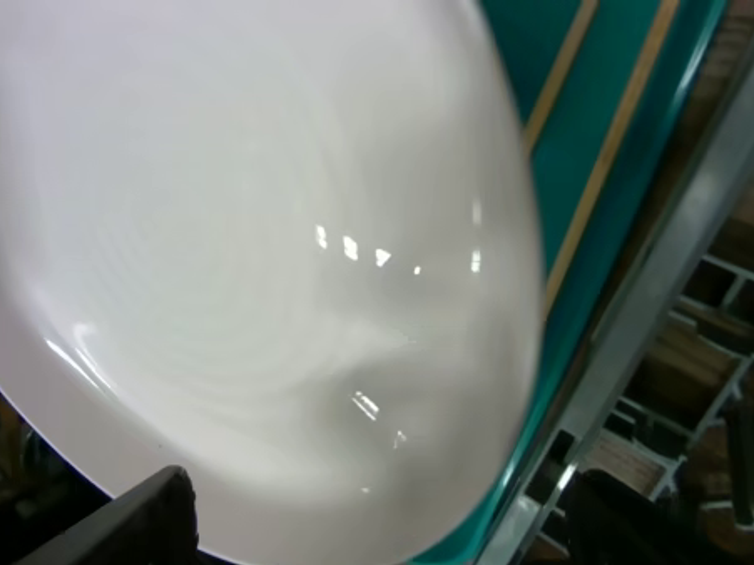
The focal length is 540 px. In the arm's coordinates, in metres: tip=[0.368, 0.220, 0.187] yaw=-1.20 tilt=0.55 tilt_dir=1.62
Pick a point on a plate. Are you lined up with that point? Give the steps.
Plate: pixel (216, 226)
Spot straight below the gripper: (434, 441)
Gap right in the picture ≈ -0.053 m
Gap up in the picture ≈ 0.041 m
Picture right, in the arm's axes = (cos(yaw), sin(yaw)) = (cos(-1.20), sin(-1.20)) = (0.362, -0.932)
Picture up, in the arm's axes = (-sin(yaw), cos(yaw)) = (0.932, 0.362)
Move = gap right × picture right + gap up × picture up = -0.053 × (0.362, -0.932) + 0.041 × (0.932, 0.362) = (0.019, 0.064) m
Target = tip + move = (0.368, 0.220) + (0.019, 0.064) = (0.387, 0.284) m
Length of the move = √(0.019² + 0.064²) = 0.067 m
Lined up (within 0.02 m)? 0.067 ≥ 0.02, so no
